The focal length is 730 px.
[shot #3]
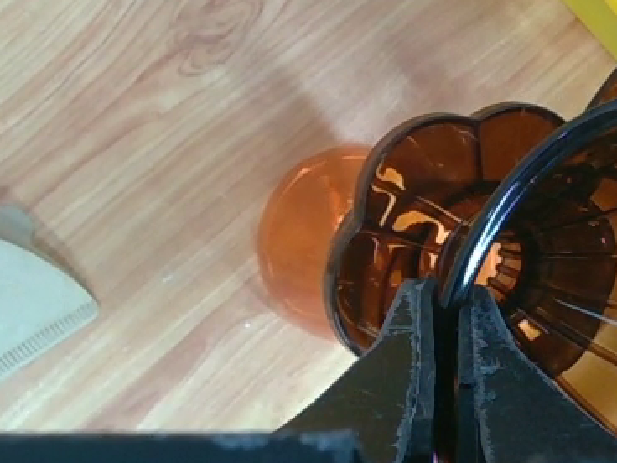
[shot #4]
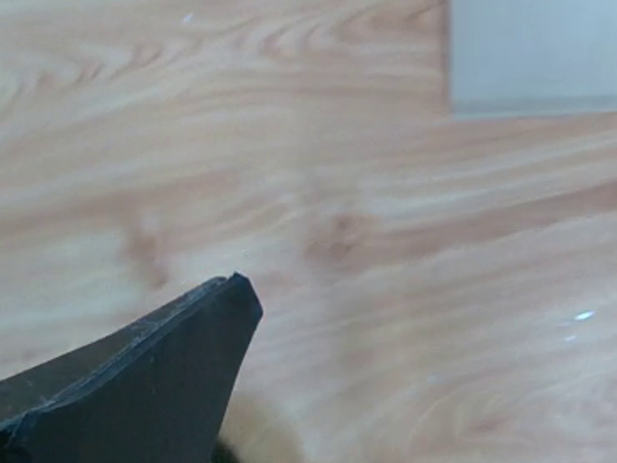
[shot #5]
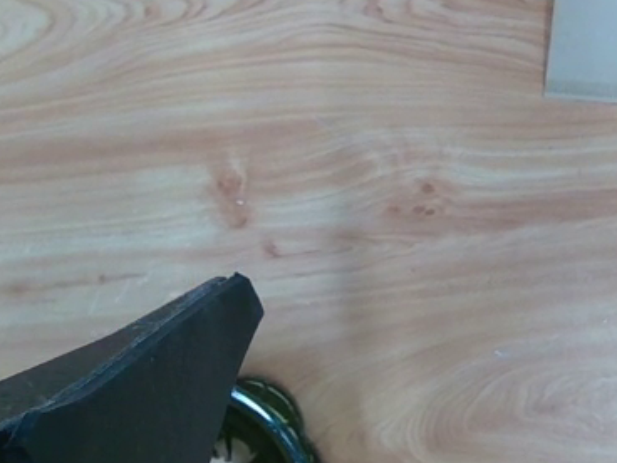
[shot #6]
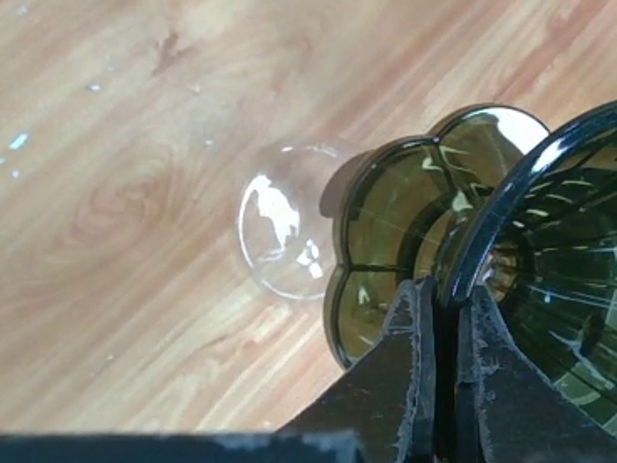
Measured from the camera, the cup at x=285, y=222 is 37.7 centimeters away.
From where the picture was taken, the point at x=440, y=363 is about 10.4 centimeters away.
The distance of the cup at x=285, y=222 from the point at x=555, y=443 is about 30.9 centimeters.
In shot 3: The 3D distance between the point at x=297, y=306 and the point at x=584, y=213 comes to 17.5 centimeters.
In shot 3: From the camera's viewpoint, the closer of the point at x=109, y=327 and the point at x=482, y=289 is the point at x=482, y=289.
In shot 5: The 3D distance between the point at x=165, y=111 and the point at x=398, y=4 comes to 12.3 centimeters.
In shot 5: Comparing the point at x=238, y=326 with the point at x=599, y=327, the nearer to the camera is the point at x=238, y=326.
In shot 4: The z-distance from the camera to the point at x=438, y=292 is 34.5 centimeters.
